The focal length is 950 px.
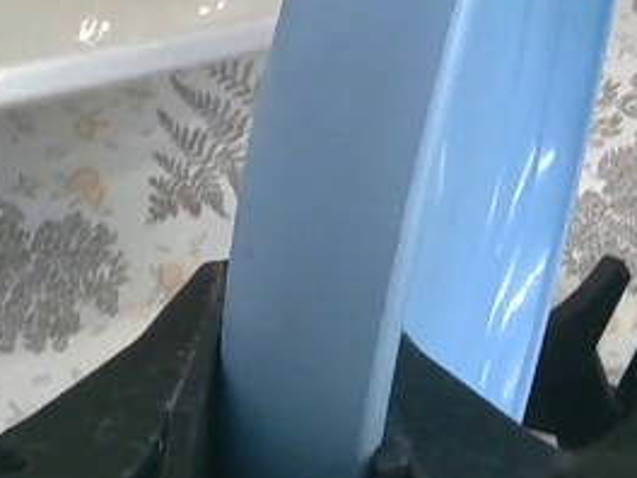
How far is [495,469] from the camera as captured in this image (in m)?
0.076

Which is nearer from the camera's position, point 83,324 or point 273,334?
point 273,334

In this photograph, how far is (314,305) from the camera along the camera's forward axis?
88 millimetres

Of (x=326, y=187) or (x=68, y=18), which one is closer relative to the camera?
(x=326, y=187)

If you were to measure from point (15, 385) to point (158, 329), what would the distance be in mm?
317

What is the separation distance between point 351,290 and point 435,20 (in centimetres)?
2.5

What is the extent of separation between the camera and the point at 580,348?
18.63 inches

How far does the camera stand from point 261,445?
0.095 meters

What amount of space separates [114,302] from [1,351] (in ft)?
0.175

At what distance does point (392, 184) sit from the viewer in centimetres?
8.1

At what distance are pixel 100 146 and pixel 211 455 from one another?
0.354 metres

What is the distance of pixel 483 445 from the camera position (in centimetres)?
8.1

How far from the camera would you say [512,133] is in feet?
0.785

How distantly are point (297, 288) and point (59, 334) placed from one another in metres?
0.348

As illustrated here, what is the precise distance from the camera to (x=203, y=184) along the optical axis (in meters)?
0.452

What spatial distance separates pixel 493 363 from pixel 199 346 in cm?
13.5

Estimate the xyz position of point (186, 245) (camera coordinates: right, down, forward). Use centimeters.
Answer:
(-6.2, 0.2, 44.6)

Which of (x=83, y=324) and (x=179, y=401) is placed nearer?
(x=179, y=401)

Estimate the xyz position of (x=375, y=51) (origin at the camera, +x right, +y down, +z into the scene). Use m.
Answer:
(0.005, -0.017, 0.084)

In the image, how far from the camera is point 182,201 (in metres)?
0.447

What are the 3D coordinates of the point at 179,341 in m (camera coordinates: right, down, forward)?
(-0.016, 0.012, 0.110)
